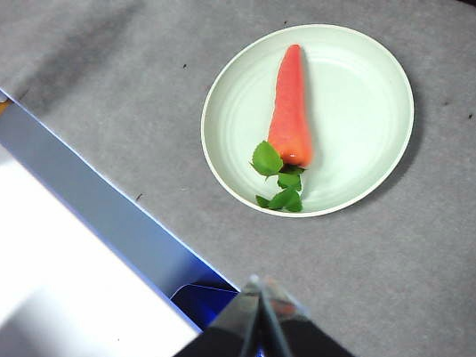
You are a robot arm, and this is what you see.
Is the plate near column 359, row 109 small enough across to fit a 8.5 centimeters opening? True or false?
false
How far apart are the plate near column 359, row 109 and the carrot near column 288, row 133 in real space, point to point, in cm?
8.9
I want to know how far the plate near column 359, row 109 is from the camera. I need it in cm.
38.9
